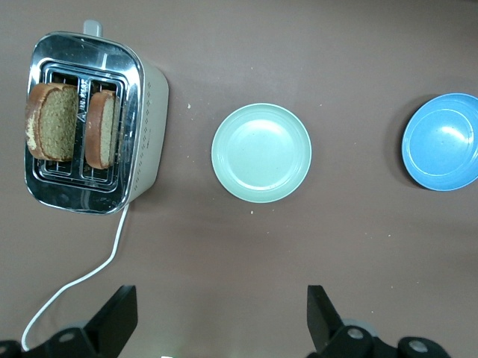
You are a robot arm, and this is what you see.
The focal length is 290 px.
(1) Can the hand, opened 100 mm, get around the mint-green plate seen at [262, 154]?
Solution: nope
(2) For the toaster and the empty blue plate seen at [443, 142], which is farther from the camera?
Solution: The empty blue plate sits farther back.
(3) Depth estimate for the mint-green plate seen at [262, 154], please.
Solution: The camera is 592 mm from the mint-green plate seen at [262, 154].
